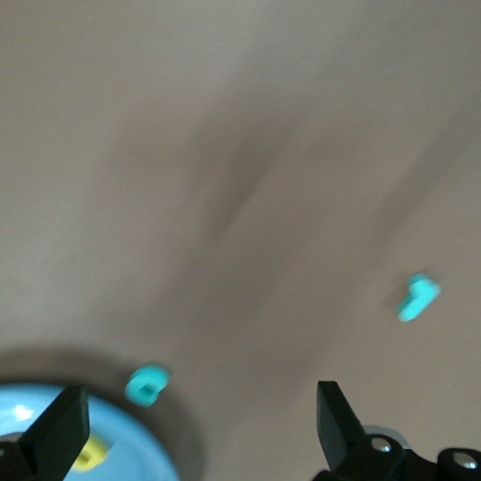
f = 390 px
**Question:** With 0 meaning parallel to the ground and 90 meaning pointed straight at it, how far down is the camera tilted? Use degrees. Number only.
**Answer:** 67

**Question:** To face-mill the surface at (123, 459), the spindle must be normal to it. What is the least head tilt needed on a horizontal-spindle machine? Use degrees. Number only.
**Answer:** 85

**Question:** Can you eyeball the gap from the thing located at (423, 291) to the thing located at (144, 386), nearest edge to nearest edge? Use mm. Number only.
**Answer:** 150

